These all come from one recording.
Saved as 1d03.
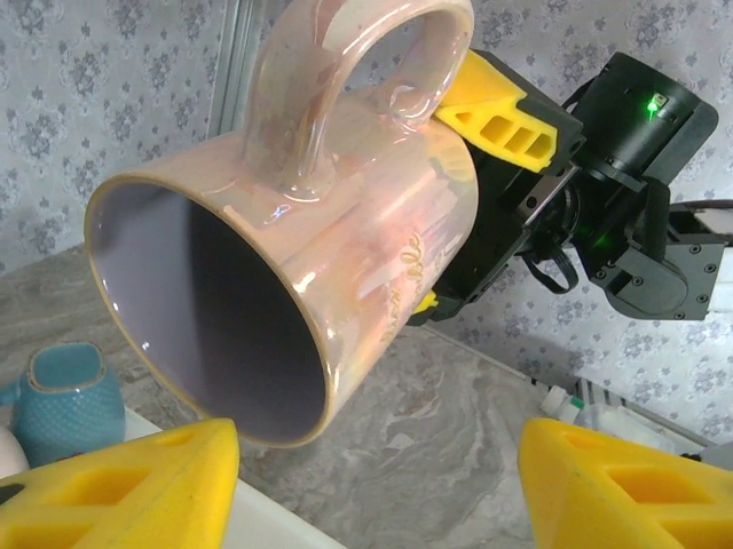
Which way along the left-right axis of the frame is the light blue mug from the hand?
Left.

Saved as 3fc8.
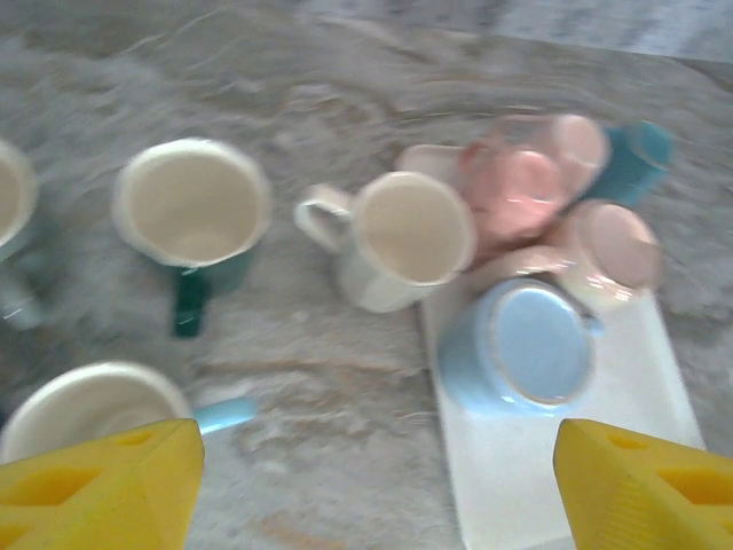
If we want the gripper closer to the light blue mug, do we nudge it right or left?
Right.

